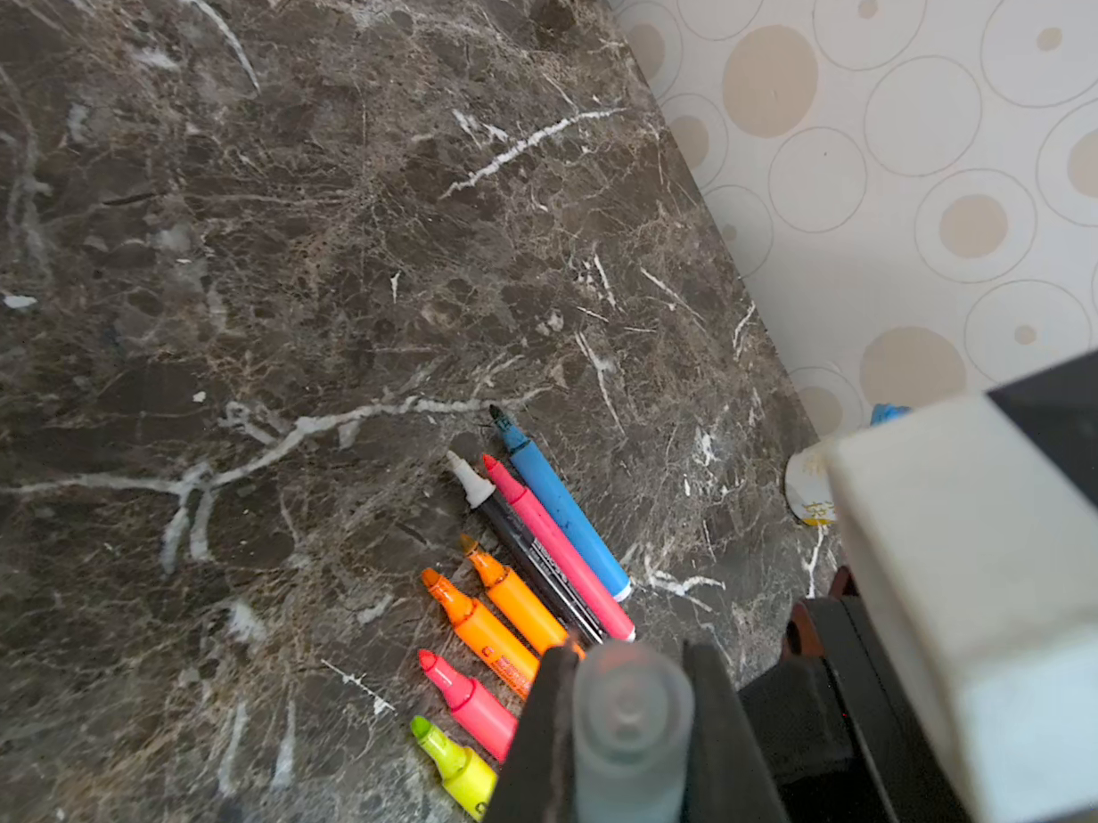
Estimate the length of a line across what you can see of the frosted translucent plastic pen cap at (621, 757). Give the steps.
True span ≈ 1.3 cm
Endpoints: (575, 757), (687, 757)
Apparent span = 687 - 575 = 112 px
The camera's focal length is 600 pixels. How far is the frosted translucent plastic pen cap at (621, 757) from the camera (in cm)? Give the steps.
Distance from the camera = focal length * true span / apparent span = 600 * 1.3 / 112 = 7.0 cm
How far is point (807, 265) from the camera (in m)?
0.673
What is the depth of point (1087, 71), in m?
0.513
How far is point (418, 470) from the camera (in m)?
0.275
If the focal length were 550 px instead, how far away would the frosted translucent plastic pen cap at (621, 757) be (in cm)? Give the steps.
Distance from the camera = focal length * true span / apparent span = 550 * 1.3 / 112 = 6.4 cm
